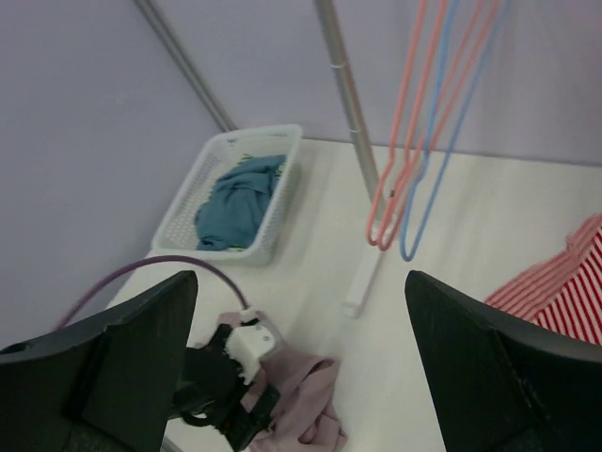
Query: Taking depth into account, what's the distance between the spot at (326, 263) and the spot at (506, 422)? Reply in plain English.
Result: It's about 61.9 centimetres.
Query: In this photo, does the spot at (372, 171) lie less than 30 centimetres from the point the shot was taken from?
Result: No
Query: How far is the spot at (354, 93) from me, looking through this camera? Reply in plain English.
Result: It's about 44.9 centimetres away.
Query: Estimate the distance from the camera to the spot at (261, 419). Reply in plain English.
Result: Estimated at 46.7 centimetres.
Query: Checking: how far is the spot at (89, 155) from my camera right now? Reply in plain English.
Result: 78.3 centimetres or so.
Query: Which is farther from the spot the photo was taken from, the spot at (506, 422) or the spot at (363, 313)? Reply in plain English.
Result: The spot at (363, 313) is farther.
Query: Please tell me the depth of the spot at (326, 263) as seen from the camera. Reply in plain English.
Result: It's about 69.5 centimetres away.
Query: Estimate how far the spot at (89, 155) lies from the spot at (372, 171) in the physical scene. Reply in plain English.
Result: About 61.2 centimetres.
